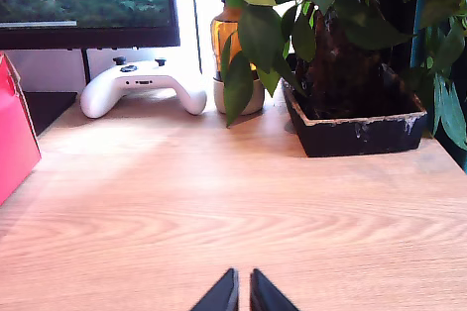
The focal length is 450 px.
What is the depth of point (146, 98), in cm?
61.2
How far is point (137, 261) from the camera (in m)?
0.34
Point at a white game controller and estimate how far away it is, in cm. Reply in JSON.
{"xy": [123, 78], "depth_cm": 56.2}
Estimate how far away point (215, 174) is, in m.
0.44
